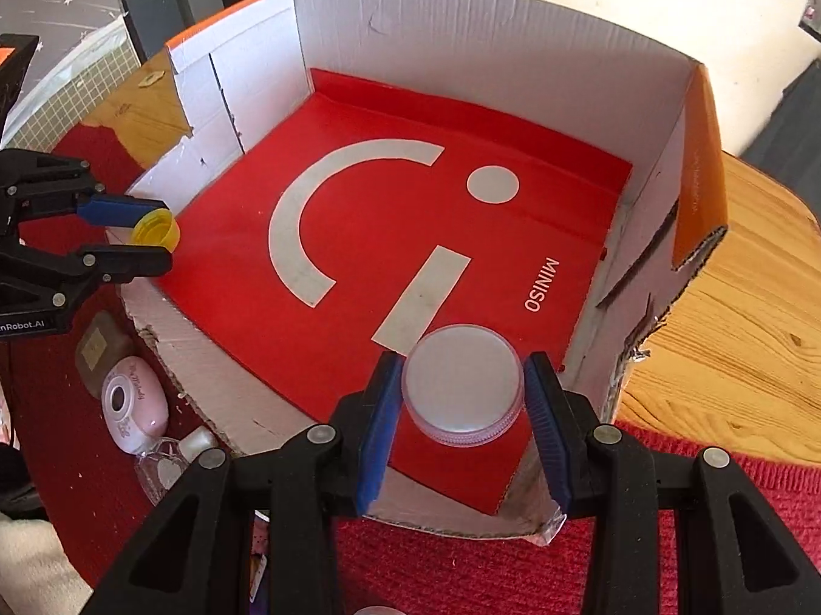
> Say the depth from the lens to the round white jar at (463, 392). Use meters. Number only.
0.107
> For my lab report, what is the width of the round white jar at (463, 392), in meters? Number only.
0.037
